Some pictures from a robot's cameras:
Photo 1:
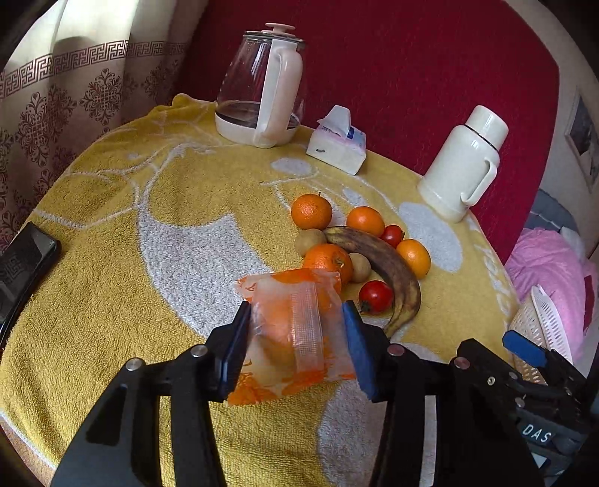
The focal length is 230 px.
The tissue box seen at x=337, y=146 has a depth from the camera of 33.8 centimeters.
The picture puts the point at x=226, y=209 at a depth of 21.6 centimeters.
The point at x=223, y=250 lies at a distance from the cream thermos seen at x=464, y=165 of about 42.6 centimeters.
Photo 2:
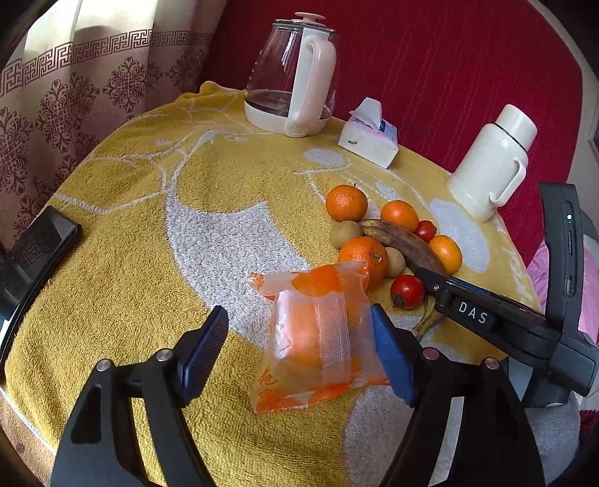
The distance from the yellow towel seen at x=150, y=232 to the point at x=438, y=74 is 91.8 centimeters.
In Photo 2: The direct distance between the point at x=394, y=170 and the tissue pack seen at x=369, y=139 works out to 6.9 centimeters.
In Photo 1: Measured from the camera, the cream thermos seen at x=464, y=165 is 32.5 centimeters away.
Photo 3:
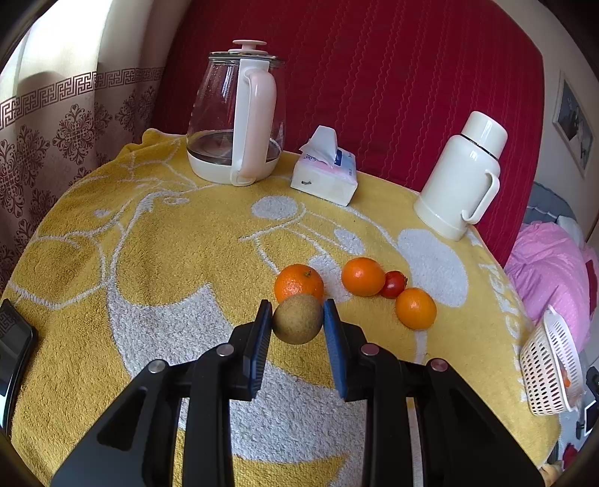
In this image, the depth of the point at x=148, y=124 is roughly 63.1 centimeters.
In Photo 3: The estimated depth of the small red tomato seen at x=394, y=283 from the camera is 21.1 centimeters.
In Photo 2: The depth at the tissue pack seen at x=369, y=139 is 31.8 centimeters.
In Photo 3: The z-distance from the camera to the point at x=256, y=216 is 25.9 centimeters.
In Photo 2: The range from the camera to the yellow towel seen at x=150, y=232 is 15.5 centimeters.
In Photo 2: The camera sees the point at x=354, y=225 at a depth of 18.6 centimeters.
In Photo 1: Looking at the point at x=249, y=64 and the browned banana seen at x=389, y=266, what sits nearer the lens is the browned banana seen at x=389, y=266.
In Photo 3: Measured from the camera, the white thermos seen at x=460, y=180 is 31.1 centimeters away.
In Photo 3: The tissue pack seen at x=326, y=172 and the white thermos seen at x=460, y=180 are 24.1 centimeters apart.
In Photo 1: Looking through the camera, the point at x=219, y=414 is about 10.1 centimeters away.
